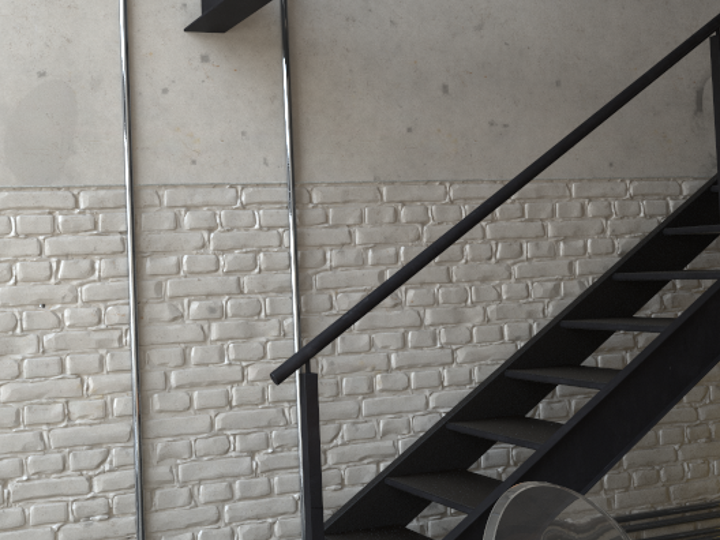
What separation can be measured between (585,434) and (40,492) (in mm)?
1748

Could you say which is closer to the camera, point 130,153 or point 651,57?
point 130,153

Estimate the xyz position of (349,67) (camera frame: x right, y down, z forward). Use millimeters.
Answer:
(-37, -743, 4394)

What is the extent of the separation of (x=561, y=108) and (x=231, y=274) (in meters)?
1.50

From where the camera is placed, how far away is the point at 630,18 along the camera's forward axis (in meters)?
4.87

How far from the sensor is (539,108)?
4702mm

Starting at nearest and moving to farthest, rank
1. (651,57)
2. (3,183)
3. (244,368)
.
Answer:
1. (3,183)
2. (244,368)
3. (651,57)

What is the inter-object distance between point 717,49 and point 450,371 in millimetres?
1523

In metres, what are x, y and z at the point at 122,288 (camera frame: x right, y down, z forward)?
(-0.79, 0.06, 4.07)

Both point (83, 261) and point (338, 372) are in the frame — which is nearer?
point (83, 261)

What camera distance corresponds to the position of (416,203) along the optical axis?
4.50 meters

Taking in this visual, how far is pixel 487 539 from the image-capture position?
248 centimetres

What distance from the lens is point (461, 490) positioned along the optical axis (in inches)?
153

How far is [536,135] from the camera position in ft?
15.4

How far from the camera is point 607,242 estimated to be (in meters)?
4.82

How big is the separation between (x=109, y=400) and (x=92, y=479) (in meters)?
0.26

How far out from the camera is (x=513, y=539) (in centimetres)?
248

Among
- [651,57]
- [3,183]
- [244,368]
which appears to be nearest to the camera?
[3,183]

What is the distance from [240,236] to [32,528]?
45.9 inches

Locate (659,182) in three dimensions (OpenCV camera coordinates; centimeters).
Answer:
(123, -36, 492)

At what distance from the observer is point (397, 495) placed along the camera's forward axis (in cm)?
420

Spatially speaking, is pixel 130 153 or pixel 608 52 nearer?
pixel 130 153

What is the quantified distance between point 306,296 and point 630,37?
1760mm
